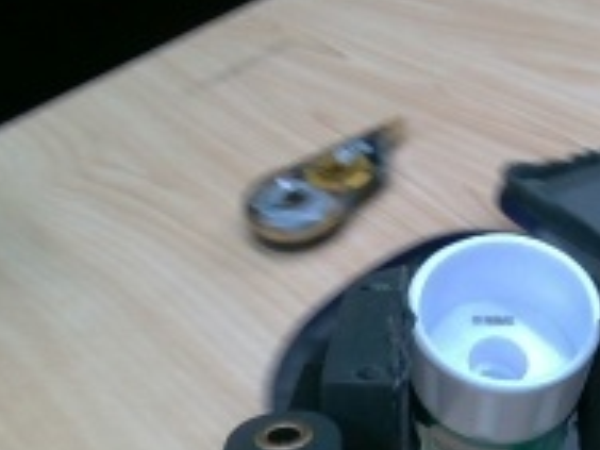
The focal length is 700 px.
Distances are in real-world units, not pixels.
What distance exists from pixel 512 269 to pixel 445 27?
39.2cm

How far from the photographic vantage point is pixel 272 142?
1.316 feet

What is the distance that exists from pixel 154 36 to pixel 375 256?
41.8 cm

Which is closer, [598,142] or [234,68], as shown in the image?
[598,142]

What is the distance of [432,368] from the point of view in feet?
0.281

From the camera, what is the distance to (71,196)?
16.07 inches

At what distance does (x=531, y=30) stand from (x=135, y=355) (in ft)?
0.998

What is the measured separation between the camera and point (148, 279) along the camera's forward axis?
13.28 inches

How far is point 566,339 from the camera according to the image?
88 millimetres

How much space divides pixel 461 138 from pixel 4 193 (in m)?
0.255

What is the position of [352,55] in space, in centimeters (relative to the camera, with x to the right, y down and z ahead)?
(3.5, -10.7, 45.4)

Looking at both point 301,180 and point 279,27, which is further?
point 279,27

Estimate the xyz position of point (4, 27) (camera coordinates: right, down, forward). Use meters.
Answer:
(-0.214, -0.145, 0.583)

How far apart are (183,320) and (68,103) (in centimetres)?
23.8

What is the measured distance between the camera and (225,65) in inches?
19.01

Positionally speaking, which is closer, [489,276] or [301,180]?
[489,276]

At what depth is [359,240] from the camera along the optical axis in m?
0.321

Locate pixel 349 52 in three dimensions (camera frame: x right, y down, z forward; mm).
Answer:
(34, -110, 460)

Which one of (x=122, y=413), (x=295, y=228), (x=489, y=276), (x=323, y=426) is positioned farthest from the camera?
(x=295, y=228)

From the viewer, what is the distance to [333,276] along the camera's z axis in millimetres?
307

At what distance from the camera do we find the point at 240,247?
0.338 meters

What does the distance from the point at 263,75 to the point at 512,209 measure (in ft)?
0.805

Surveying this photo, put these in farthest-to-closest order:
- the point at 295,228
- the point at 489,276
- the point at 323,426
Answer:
the point at 295,228, the point at 489,276, the point at 323,426
